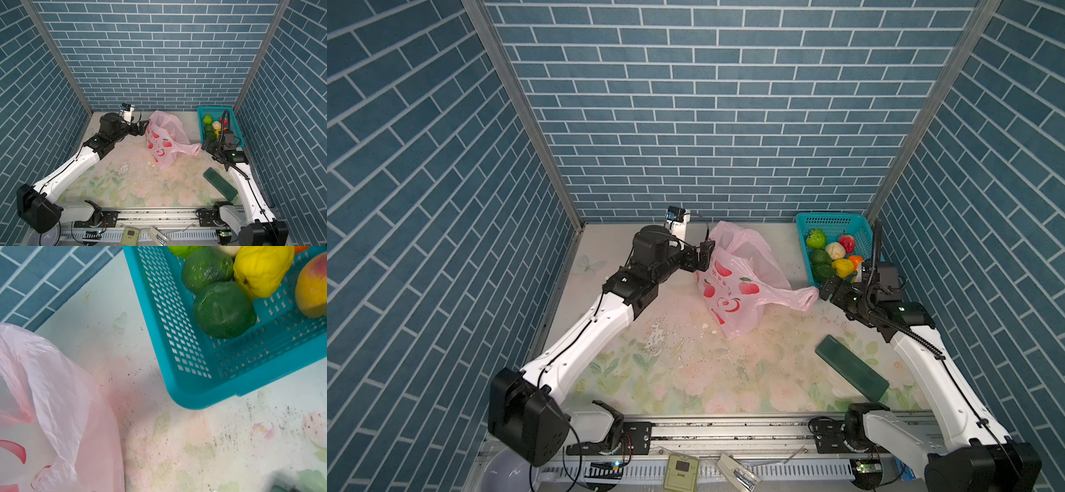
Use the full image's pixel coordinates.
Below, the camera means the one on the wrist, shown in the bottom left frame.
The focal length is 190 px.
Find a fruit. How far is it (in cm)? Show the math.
Position in the image: (250, 268)
Edges: (241, 247), (285, 273)
Size in pixels = √((285 − 241)² + (273 − 247)²) = 51 px
True size ≈ 6.3 cm
Depth = focal length × true size ÷ size in pixels = 190 × 6.3 ÷ 51 = 23.5 cm
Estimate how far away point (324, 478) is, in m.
0.219
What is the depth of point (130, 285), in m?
0.392
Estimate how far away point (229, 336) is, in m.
0.255
